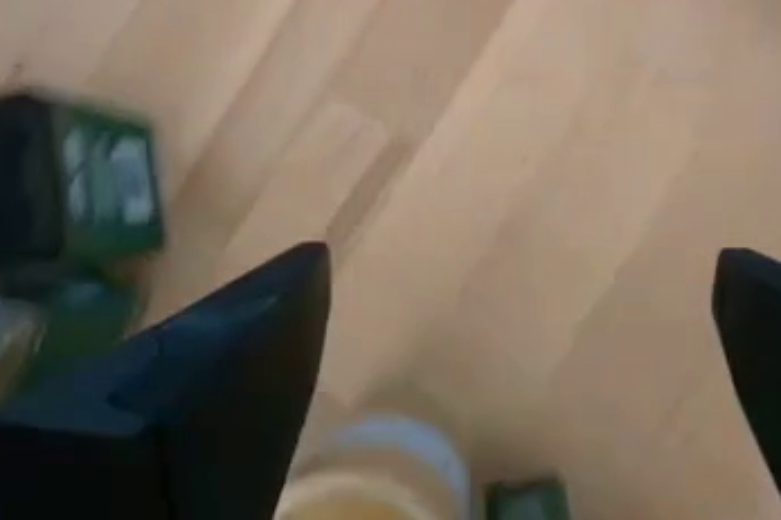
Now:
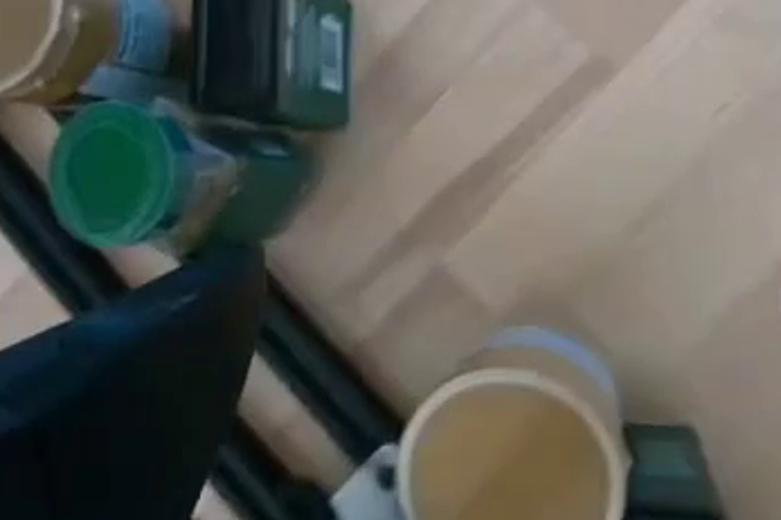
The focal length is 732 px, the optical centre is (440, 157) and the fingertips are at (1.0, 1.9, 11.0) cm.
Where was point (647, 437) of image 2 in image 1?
[510, 496]
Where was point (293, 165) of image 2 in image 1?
[113, 297]
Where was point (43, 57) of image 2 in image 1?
out of view
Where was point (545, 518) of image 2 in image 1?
out of view
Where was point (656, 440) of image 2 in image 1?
[518, 497]
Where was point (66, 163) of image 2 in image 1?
out of view
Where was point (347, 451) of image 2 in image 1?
out of view
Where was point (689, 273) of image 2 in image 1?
[527, 318]
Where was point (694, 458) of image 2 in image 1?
[556, 512]
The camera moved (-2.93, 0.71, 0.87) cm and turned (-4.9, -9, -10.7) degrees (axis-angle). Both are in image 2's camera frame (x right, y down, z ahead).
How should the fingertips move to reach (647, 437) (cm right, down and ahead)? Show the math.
In image 1: (510, 496)
Lens distortion: small
With the camera's turn undone = (510, 496) rotated by (4.9, 9, 10.7) degrees = (565, 446)
Disparity in x = 565 - 647 = -82 px
Pixels from centre = 565 - 440 = 125 px
Depth = (focal length * move right - pixels from centre * move ahead) / disparity = (732 * (-2.93) - 125 * 0.87) / (-82) = (-2144.76 - 108.75) / (-82) = -2253.51 / (-82) = 27.5 cm
Right of the camera = (x - centre x) * depth / focal length = (647 - 440) * 27.5 / 732 = 7.8 cm
Down from the camera = (y - centre y) * depth / focal length = (437 - 157) * 27.5 / 732 = 10.5 cm
From the fingertips = (right, down, depth) - fingertips = (7.8, 10.5, 27.5) - (1.0, 1.9, 11.0) = (6.8, 8.6, 16.5) cm
Between the fingers? no
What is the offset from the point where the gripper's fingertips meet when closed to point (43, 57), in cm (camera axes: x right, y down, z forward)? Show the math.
In image 1: out of view, so can't triangulate
Depth ~ 22.8 cm
Right of the camera = (x - centre x) * depth / focal length = (43 - 440) * 22.8 / 732 = -12.4 cm
Down from the camera = (y - centre y) * depth / focal length = (57 - 157) * 22.8 / 732 = -3.1 cm
From the fingertips = (right, down, depth) - fingertips = (-12.4, -3.1, 22.8) - (1.0, 1.9, 11.0) = (-13.4, -5.0, 11.8) cm
Between the fingers? no
